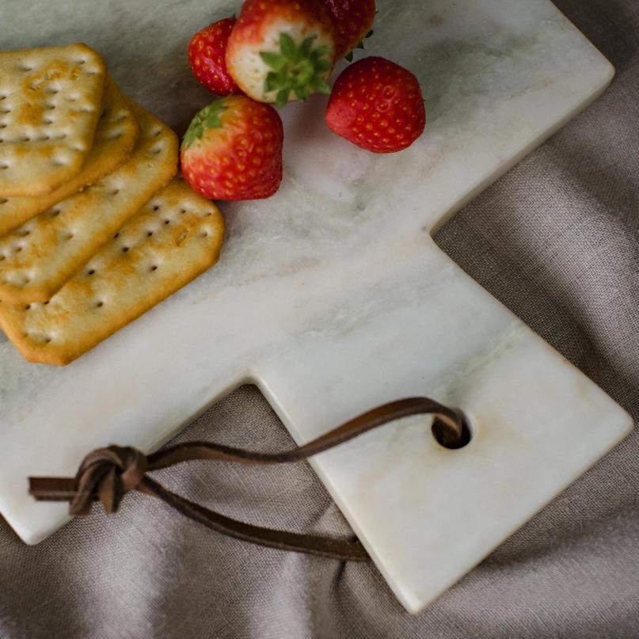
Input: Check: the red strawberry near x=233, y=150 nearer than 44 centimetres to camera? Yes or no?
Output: Yes.
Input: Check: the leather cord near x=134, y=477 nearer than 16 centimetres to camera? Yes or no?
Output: No.
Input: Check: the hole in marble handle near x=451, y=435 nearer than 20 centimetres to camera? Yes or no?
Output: No.
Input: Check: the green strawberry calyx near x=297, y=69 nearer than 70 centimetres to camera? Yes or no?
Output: Yes.
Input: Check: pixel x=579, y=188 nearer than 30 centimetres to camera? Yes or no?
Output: No.
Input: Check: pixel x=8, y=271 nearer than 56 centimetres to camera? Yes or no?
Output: Yes.
